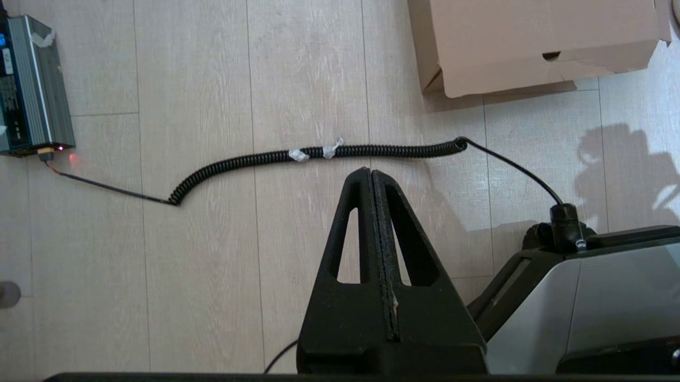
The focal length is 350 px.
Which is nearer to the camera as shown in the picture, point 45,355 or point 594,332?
point 594,332

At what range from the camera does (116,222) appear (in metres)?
0.618

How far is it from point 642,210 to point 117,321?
0.960 meters

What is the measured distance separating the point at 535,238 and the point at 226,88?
1.896 ft

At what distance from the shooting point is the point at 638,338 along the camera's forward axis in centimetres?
35.1

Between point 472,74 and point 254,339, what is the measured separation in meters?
0.566

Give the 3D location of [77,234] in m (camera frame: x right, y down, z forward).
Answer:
(-0.476, 0.072, 0.620)

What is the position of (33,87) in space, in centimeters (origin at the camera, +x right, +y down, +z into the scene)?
(-50.2, -17.6, 55.9)

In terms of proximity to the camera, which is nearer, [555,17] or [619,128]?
[555,17]

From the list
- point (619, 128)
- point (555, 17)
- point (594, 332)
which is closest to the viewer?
point (594, 332)

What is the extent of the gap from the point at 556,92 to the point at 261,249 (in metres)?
0.591

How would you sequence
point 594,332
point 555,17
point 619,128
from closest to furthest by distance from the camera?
1. point 594,332
2. point 555,17
3. point 619,128

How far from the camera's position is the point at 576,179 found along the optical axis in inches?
23.69

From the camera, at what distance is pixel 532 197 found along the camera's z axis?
60.3 centimetres

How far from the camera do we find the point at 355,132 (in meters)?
0.611

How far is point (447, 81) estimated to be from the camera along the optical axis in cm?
48.8

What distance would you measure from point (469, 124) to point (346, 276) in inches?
13.54

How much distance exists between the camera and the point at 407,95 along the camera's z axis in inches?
24.00

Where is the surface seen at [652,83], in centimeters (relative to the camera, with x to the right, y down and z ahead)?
(55.3, -19.7, 60.0)

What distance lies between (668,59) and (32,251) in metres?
1.190

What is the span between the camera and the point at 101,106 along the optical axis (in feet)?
2.023

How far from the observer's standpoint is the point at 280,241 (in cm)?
61.3

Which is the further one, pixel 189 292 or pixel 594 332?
pixel 189 292
